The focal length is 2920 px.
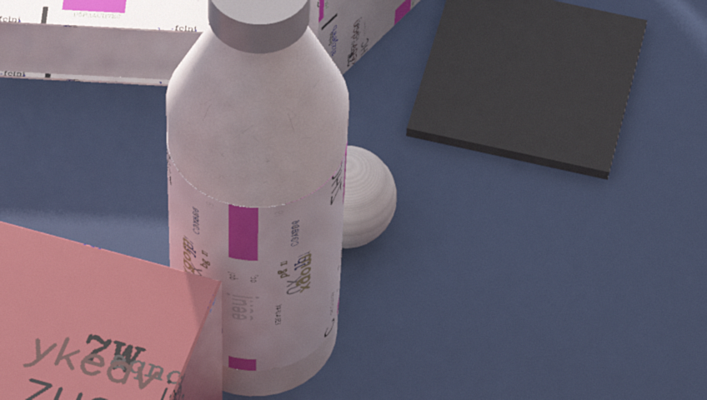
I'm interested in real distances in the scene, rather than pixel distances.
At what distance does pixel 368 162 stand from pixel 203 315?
11.5 centimetres

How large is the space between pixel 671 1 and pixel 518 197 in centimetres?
11.0

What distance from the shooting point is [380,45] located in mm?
1059

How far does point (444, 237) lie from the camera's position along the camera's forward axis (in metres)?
1.008

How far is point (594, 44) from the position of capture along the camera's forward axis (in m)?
1.057

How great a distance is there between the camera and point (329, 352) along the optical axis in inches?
38.35

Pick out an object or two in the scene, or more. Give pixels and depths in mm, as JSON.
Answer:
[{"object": "bottle", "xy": [261, 187], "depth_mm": 876}]

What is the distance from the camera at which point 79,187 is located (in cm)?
101.5

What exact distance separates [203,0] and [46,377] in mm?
200

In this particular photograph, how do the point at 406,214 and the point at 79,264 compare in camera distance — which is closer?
the point at 79,264

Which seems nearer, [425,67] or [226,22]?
[226,22]

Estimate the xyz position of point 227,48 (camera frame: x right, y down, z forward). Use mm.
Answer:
(-37, -44, 853)

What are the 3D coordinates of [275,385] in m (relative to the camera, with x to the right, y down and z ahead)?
(-0.026, 0.061, 0.962)

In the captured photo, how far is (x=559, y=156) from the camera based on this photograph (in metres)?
1.025

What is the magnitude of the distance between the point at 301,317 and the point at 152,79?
145 millimetres

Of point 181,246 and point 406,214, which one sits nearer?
point 181,246

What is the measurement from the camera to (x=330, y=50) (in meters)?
1.029

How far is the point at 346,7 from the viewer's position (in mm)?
1020
